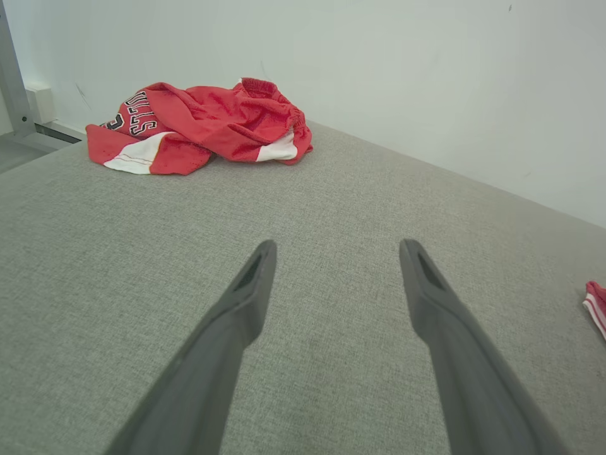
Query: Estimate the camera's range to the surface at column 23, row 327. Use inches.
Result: Roughly 6.9 inches from the viewpoint.
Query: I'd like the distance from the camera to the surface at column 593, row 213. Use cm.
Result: Roughly 57.3 centimeters from the viewpoint.
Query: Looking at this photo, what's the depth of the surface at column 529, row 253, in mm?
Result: 286 millimeters.
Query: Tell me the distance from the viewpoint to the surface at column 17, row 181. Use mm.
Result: The surface at column 17, row 181 sits about 263 millimeters away.
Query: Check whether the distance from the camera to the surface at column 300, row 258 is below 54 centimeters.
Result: yep
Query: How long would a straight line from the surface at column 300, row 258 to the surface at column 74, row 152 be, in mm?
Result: Roughly 251 millimeters.
